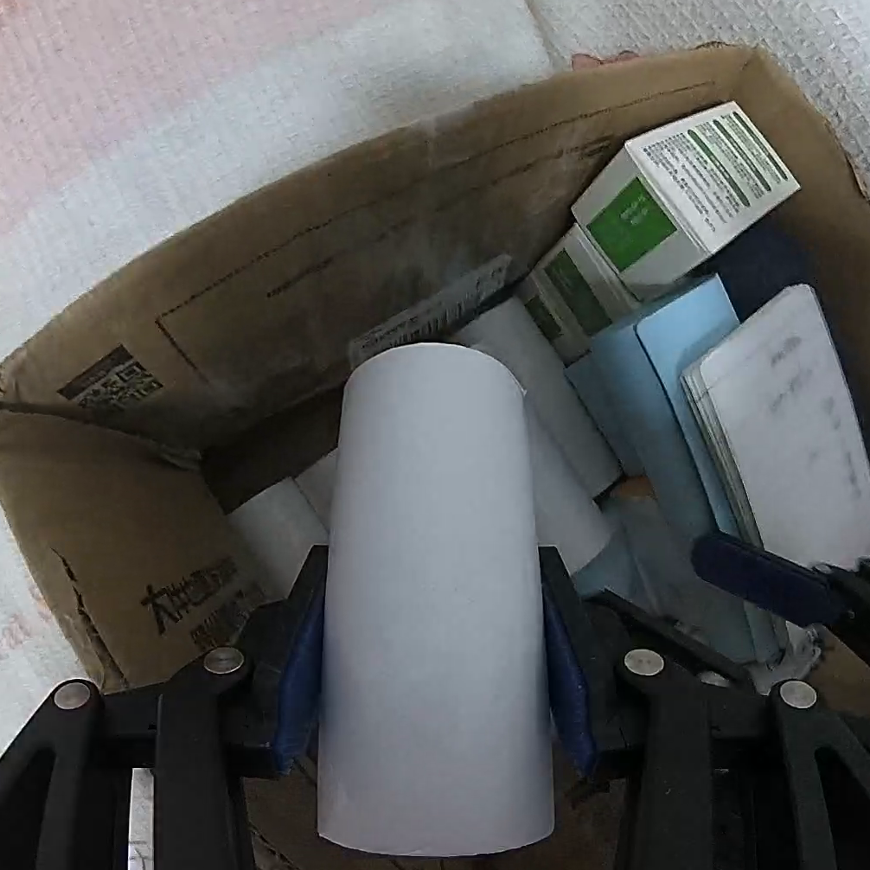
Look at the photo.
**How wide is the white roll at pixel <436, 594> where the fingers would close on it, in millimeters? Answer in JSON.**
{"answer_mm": 42}

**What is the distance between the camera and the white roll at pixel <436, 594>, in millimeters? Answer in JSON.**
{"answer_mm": 92}

